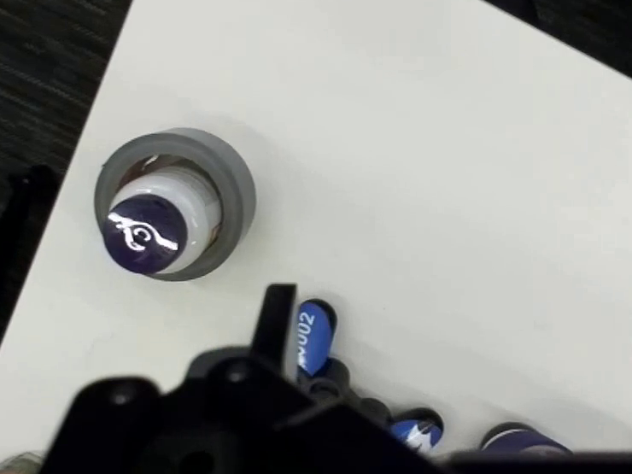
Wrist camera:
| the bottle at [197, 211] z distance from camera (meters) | 0.391 |
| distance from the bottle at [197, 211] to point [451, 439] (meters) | 0.280 |
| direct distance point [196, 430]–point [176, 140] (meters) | 0.340 |
